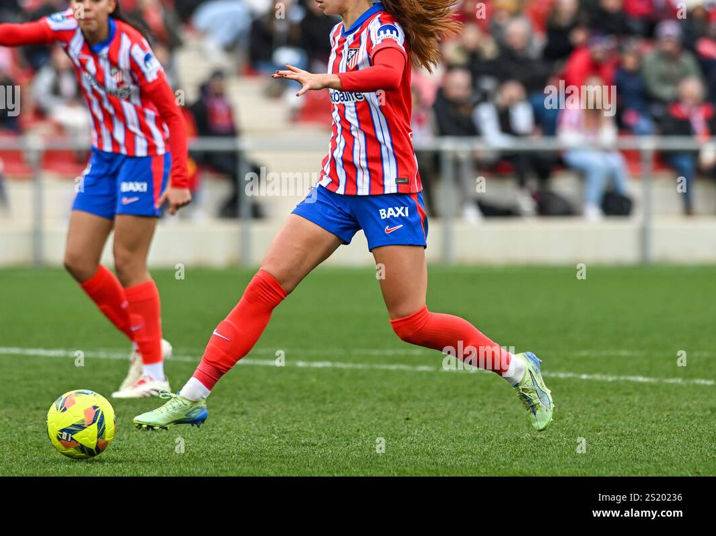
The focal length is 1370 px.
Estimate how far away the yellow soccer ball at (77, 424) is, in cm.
581.6
